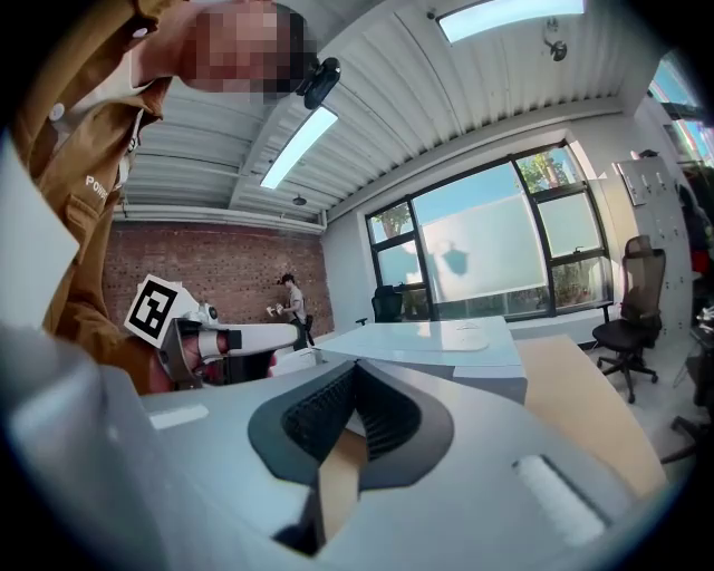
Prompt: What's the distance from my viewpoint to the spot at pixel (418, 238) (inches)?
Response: 100.1

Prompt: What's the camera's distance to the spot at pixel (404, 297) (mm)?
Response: 2771

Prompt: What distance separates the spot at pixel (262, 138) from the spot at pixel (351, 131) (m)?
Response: 0.963

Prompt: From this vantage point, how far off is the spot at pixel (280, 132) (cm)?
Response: 135.5

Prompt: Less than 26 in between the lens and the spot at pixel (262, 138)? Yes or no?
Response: no

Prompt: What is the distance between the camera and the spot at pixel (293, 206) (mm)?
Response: 2928

